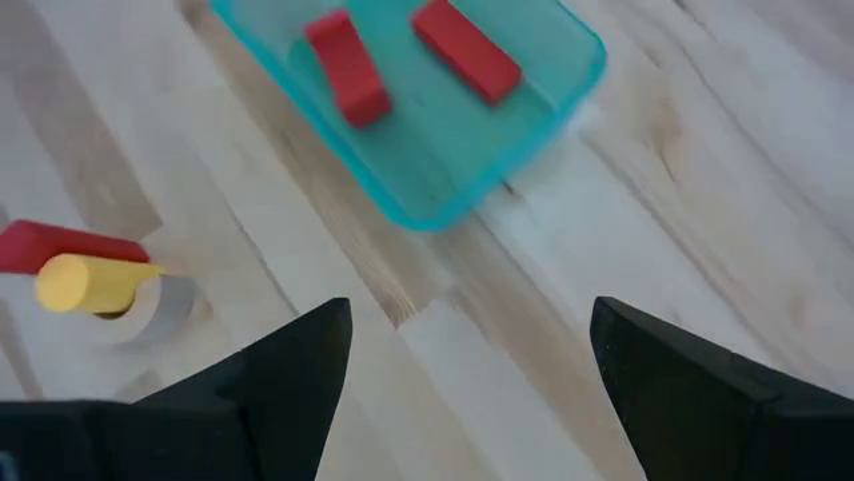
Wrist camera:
Would a hand coming straight in from the right edge of the frame pass the red block located at 467,51's horizontal position before reaching the red bar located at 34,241's?
Answer:
yes
Looking through the wrist camera, on which side of the gripper would you find the red bar: right or left?
Answer:
left
To find the red block located at 467,51 in the image after spotting the yellow cylinder located at 84,282, should I look right or left?
Answer:
right
Would the yellow cylinder located at 84,282 be on the left or right hand side of a person looking over the camera's shoulder?
Answer:
left
